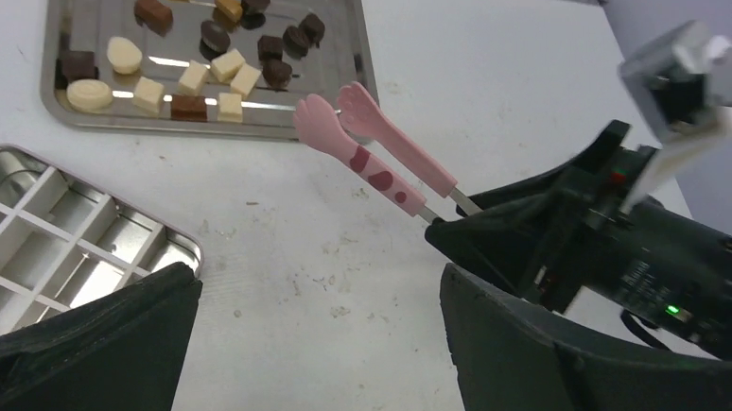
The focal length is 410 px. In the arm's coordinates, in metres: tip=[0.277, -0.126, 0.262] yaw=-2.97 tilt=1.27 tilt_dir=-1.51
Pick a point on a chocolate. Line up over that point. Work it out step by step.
Chocolate: at (215, 36)
Spot straight below the gripper: (229, 333)
Gap right in the picture ≈ -0.049 m
Gap up in the picture ≈ 0.306 m
Picture right, in the arm's axes = (cos(yaw), sin(yaw)) = (cos(-2.97), sin(-2.97)) = (-0.985, -0.171)
Picture up, in the arm's axes = (-sin(yaw), cos(yaw)) = (0.171, -0.985)
Move = gap right * picture right + gap up * picture up = -0.049 * (-0.985, -0.171) + 0.306 * (0.171, -0.985) = (0.101, -0.293) m
Target = tip + move = (0.277, -0.126) + (0.101, -0.293) = (0.378, -0.419) m
Distance to move = sqrt(0.101^2 + (-0.293)^2) = 0.310 m
Already lined up (within 0.02 m)? 0.310 >= 0.02, so no
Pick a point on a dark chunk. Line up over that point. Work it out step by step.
Dark chunk: at (187, 107)
Spot straight below the gripper: (229, 333)
Gap right in the picture ≈ -0.064 m
Gap up in the picture ≈ 0.214 m
Picture right, in the arm's axes = (cos(yaw), sin(yaw)) = (cos(-2.97), sin(-2.97)) = (-0.985, -0.171)
Picture up, in the arm's axes = (-sin(yaw), cos(yaw)) = (0.171, -0.985)
Move = gap right * picture right + gap up * picture up = -0.064 * (-0.985, -0.171) + 0.214 * (0.171, -0.985) = (0.100, -0.200) m
Target = tip + move = (0.277, -0.126) + (0.100, -0.200) = (0.377, -0.326) m
Distance to move = sqrt(0.100^2 + (-0.200)^2) = 0.224 m
Already lined up (within 0.02 m)? 0.224 >= 0.02, so no
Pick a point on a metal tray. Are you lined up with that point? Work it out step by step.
Metal tray: at (90, 15)
Spot straight below the gripper: (229, 333)
Gap right in the picture ≈ -0.174 m
Gap up in the picture ≈ 0.308 m
Picture right, in the arm's axes = (cos(yaw), sin(yaw)) = (cos(-2.97), sin(-2.97)) = (-0.985, -0.171)
Picture up, in the arm's axes = (-sin(yaw), cos(yaw)) = (0.171, -0.985)
Move = gap right * picture right + gap up * picture up = -0.174 * (-0.985, -0.171) + 0.308 * (0.171, -0.985) = (0.224, -0.274) m
Target = tip + move = (0.277, -0.126) + (0.224, -0.274) = (0.501, -0.400) m
Distance to move = sqrt(0.224^2 + (-0.274)^2) = 0.354 m
Lined up (within 0.02 m)? 0.354 >= 0.02, so no
